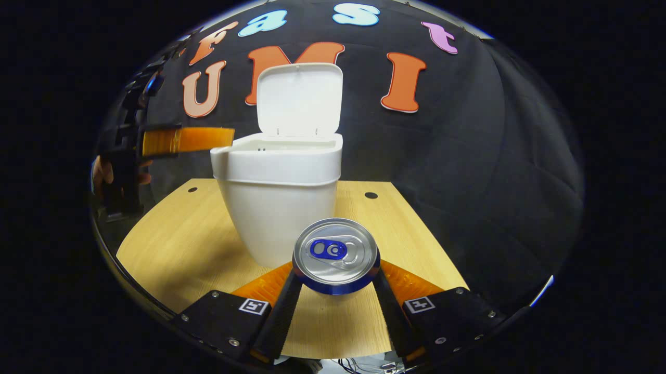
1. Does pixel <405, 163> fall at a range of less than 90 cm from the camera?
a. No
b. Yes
b. Yes
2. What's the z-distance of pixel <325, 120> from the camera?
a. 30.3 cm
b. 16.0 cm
a. 30.3 cm
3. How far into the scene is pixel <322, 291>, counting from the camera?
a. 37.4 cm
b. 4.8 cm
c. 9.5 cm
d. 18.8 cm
c. 9.5 cm
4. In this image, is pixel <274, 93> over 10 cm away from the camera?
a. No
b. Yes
b. Yes
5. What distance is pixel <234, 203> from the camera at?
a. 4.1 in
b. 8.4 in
b. 8.4 in
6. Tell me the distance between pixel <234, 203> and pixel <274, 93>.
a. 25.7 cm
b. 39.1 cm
a. 25.7 cm
